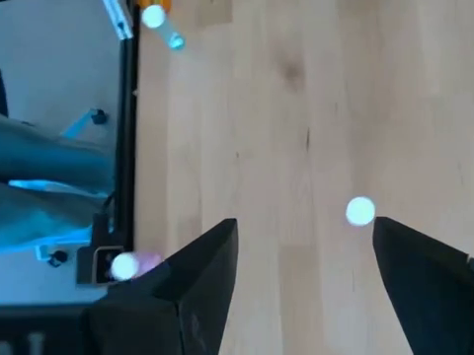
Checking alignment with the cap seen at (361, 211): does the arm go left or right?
right
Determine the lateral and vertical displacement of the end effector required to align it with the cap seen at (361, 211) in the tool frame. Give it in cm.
6.5 cm to the right, 8.1 cm down
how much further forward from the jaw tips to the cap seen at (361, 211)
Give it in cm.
17.3 cm
